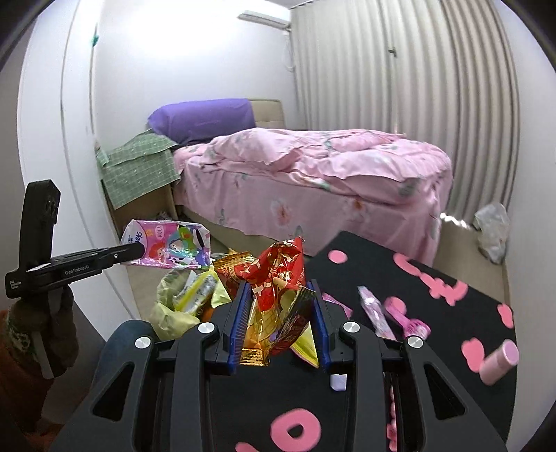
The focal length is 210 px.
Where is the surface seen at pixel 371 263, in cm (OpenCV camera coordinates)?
(20.2, 6.4, 43.2)

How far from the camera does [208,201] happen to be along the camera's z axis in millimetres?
1294

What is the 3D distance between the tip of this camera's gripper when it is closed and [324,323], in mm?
50

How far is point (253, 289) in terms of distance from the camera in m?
0.125

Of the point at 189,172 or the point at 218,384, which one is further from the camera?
the point at 189,172

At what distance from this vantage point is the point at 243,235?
43.75 inches

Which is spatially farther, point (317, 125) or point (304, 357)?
point (317, 125)

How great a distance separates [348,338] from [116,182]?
178.5 cm

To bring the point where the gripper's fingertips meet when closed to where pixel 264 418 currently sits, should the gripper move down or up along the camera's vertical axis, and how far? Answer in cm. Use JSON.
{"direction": "down", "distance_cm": 17.9}

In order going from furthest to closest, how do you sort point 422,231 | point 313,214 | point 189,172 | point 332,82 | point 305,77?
point 305,77, point 332,82, point 189,172, point 313,214, point 422,231

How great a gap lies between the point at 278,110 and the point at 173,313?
270.8 cm

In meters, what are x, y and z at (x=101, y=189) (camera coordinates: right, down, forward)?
(-1.289, -0.324, 1.149)

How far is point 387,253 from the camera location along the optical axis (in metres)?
0.461

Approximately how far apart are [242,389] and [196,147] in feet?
5.598

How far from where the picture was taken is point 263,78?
2.176 meters

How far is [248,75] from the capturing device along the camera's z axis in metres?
2.037

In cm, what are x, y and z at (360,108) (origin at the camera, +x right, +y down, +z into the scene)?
(93.8, -143.4, 202.1)

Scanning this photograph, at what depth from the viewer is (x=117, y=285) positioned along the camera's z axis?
709 millimetres

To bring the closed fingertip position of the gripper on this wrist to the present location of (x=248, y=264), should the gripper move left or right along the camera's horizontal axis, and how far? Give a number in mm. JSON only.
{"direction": "left", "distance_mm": 20}

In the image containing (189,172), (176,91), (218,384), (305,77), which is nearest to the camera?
(218,384)

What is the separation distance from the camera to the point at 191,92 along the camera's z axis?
1.718 metres

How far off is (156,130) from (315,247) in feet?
5.885

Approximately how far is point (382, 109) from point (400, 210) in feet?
6.698

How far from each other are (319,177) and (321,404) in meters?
0.606

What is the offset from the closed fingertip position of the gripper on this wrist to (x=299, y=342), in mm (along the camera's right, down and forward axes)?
(26, 104, 123)

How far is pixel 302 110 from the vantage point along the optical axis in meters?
2.604

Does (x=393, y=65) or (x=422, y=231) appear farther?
(x=393, y=65)
